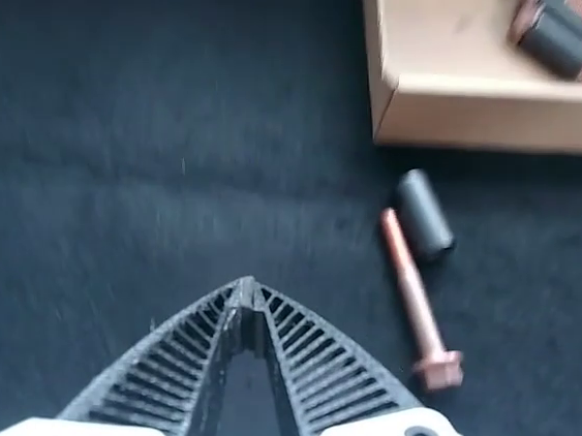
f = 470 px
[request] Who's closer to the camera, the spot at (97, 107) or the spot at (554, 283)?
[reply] The spot at (554, 283) is the nearer one.
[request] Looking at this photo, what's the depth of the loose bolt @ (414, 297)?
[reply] Approximately 0.202 m.
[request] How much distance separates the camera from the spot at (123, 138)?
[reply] The spot at (123, 138) sits about 0.253 m away.
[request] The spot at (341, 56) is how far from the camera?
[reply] I'd estimate 0.288 m.
